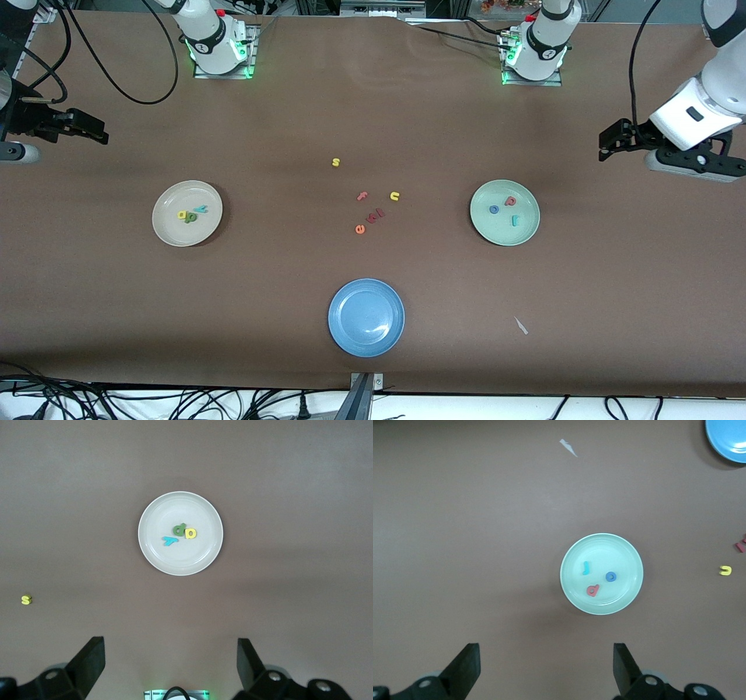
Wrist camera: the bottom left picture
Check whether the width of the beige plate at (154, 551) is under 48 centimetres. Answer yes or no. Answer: yes
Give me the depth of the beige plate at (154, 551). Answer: 55.2 centimetres
